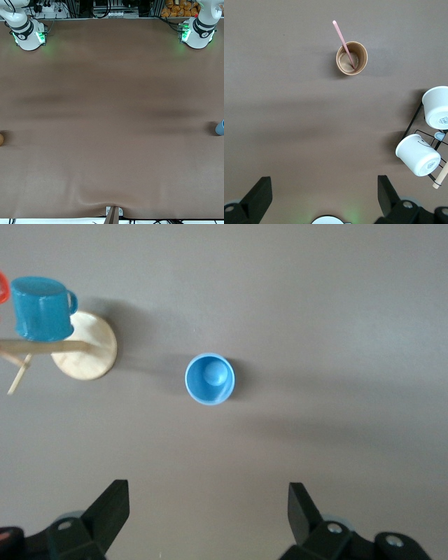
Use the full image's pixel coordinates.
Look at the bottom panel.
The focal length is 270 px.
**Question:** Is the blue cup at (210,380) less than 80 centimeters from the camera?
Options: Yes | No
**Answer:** Yes

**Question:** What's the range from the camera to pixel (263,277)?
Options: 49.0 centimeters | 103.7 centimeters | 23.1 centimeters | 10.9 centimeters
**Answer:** 49.0 centimeters

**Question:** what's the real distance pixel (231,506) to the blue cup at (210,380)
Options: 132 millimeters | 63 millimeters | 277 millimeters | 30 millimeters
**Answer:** 277 millimeters

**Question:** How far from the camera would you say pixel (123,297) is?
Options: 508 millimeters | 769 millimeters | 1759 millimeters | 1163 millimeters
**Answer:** 508 millimeters

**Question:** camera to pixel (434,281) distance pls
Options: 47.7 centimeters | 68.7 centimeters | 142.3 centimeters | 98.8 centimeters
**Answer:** 47.7 centimeters

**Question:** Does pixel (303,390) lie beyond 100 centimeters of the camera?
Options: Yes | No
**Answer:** No

